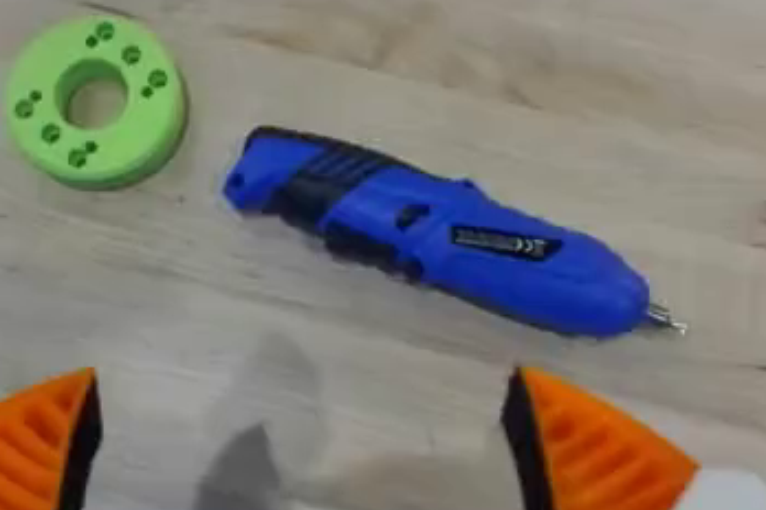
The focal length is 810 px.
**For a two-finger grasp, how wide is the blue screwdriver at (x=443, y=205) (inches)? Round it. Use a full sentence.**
The width across the blue screwdriver at (x=443, y=205) works out to 2 inches.

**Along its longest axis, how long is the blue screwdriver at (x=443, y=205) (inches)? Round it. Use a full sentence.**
Along its longest axis, the blue screwdriver at (x=443, y=205) measures 9 inches.

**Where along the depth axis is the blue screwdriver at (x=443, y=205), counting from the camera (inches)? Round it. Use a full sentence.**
In this image, the depth of the blue screwdriver at (x=443, y=205) is roughly 15 inches.

